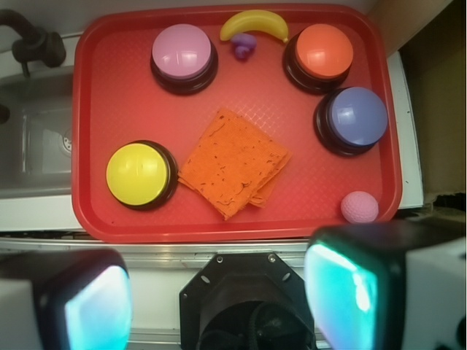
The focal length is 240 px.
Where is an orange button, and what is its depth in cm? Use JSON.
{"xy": [323, 49], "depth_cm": 29.3}
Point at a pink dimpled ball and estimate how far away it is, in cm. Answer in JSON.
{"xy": [359, 205], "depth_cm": 29.6}
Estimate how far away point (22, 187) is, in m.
0.329
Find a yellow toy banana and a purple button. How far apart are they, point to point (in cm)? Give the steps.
Yellow toy banana: at (257, 20), depth: about 31.1 cm
Purple button: at (182, 45), depth: about 29.2 cm
Difference in the image plane: about 10.7 cm
Depth difference = 31.1 - 29.2 = 1.9 cm
Total distance = sqrt(difference in the image plane^2 + depth difference^2) = sqrt(10.7^2 + 1.9^2) = 10.9 cm
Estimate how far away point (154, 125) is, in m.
0.323
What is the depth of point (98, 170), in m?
0.318
